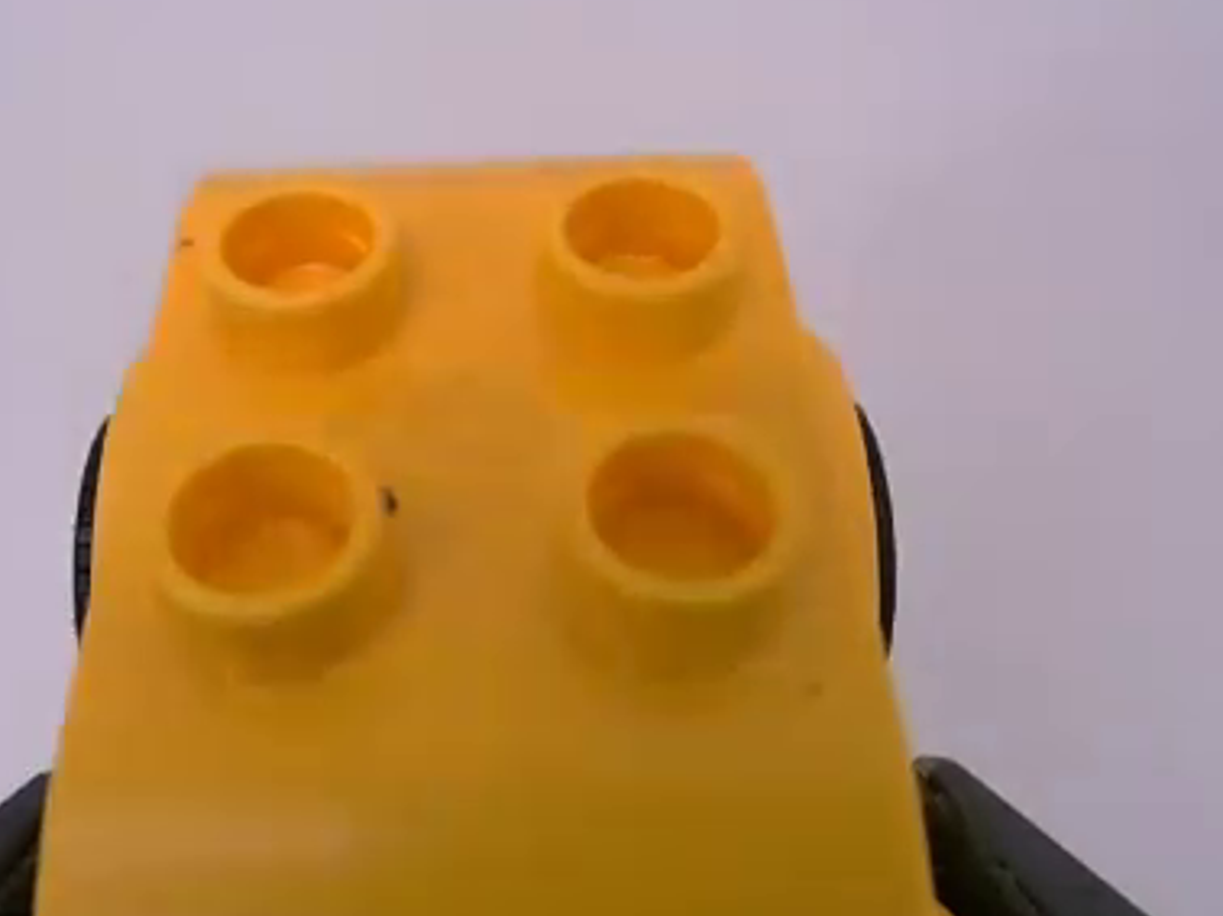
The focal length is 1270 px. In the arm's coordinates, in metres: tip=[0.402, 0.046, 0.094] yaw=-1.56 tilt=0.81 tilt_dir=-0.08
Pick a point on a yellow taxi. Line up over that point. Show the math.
Yellow taxi: at (480, 720)
Spot straight below the gripper: (492, 842)
Error right in the image ≈ -0.004 m
Error up in the image ≈ 0.006 m
Image right, in the arm's axes = (cos(yaw), sin(yaw)) = (cos(-1.56), sin(-1.56)) = (0.011, -1.000)
Image up, in the arm's axes = (-sin(yaw), cos(yaw)) = (1.000, 0.011)
Move = error right × image right + error up × image up = -0.004 × (0.011, -1.000) + 0.006 × (1.000, 0.011) = (0.006, 0.004) m
New position = tip + move = (0.402, 0.046) + (0.006, 0.004) = (0.408, 0.050) m
Distance to move = √(0.006² + 0.004²) = 0.007 m
Lined up before the move (within 0.02 m)? 0.007 < 0.02, so yes
